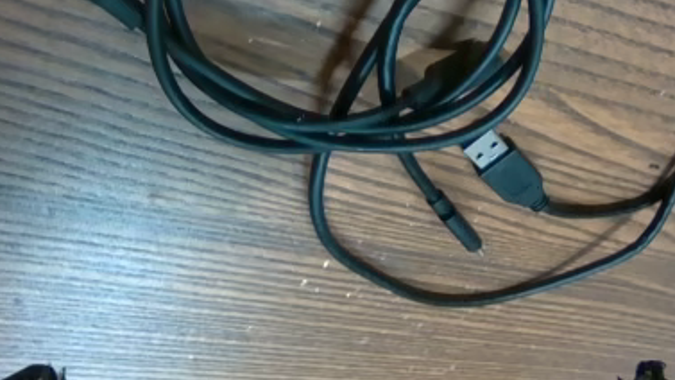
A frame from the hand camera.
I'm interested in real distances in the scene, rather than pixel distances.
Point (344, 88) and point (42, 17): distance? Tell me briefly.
About 7.8 cm, straight-line.

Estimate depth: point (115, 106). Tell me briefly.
About 15.8 cm from the camera.

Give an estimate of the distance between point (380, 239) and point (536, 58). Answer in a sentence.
I'd say 8.7 cm.

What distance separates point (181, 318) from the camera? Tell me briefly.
Maybe 20.6 cm.

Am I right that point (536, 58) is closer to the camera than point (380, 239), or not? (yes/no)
Yes

